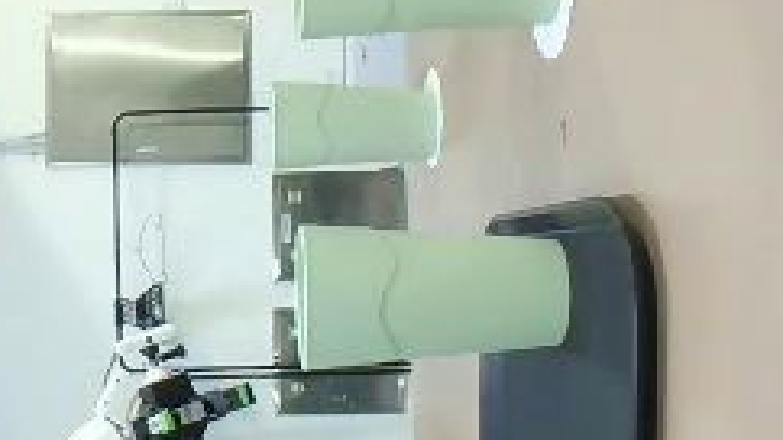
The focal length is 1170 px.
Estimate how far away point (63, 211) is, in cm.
431.0
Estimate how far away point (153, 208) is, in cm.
431.1
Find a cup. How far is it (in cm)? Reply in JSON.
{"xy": [383, 296], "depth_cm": 65.9}
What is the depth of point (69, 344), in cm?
436.7
